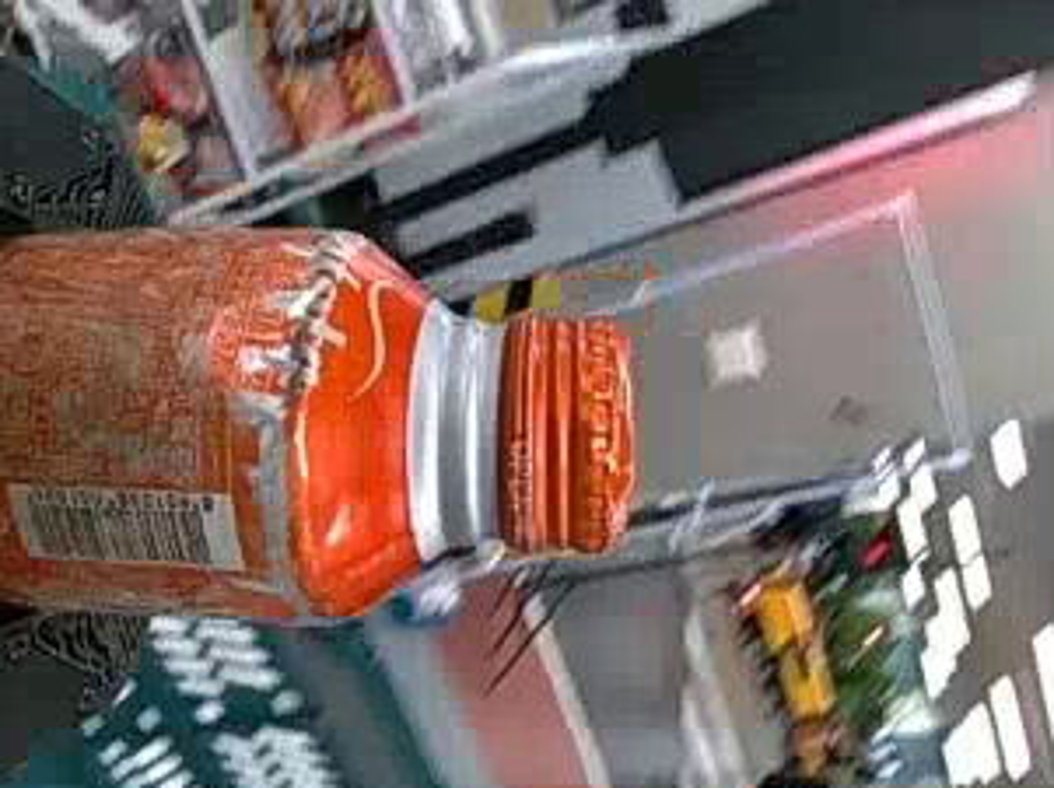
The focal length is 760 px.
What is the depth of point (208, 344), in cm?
11.5
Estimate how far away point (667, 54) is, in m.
1.115
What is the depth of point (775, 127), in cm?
116.1
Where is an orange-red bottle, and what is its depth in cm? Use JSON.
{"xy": [148, 418], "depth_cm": 11.6}
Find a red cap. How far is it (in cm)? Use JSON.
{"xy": [565, 474], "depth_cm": 12.2}
